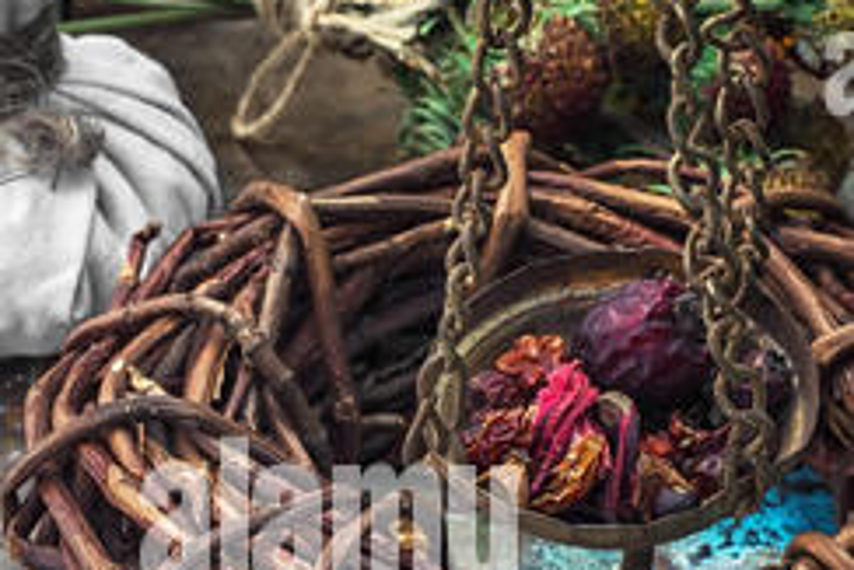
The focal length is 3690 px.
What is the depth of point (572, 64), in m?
0.797
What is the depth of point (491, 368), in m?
0.696
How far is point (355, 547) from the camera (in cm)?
65.9
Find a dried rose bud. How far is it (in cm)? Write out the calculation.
Position in the image: (645, 344)
Endpoints: (600, 302), (698, 393)
Size in the image = sqrt((698 - 600)**2 + (393 - 302)**2) = 134 px
Real size ~ 2.5 cm
Depth = focal length * real size / size in the image = 3690 * 2.5 / 134 = 68.8 cm
